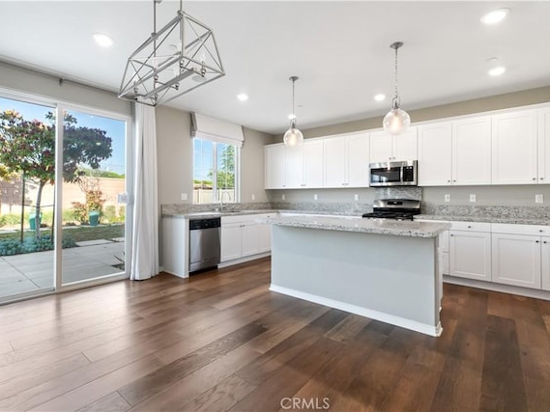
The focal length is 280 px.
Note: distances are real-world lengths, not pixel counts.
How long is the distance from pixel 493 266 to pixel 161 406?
13.5ft

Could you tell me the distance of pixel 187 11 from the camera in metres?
2.26

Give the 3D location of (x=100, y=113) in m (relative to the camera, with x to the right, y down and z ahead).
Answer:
(-2.49, -1.31, 3.91)

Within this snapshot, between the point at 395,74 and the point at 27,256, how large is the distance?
5.02m

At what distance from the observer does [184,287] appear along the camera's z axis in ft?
12.6

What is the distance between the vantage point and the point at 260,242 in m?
5.59

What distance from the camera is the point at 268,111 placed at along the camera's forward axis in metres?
4.95

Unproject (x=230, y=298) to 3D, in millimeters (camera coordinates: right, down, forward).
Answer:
(-544, 1126, 3391)

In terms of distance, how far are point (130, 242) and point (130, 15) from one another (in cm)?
309

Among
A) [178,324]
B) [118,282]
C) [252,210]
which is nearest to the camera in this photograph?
[178,324]

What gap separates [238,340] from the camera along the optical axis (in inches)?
95.0

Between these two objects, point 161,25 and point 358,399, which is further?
point 161,25

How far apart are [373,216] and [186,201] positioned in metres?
3.24

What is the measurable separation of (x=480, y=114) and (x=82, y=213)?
5769 millimetres

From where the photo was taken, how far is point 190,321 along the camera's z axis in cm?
274

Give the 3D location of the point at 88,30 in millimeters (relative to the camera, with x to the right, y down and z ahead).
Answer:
(-1680, -1580, 2474)

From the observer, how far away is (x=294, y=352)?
7.32ft

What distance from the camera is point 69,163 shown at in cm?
365

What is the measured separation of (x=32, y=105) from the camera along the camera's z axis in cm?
336

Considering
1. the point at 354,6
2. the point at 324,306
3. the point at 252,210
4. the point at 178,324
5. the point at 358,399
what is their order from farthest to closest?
1. the point at 252,210
2. the point at 324,306
3. the point at 178,324
4. the point at 354,6
5. the point at 358,399

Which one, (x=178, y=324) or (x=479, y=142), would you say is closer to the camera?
(x=178, y=324)

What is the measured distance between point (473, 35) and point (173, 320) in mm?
3907
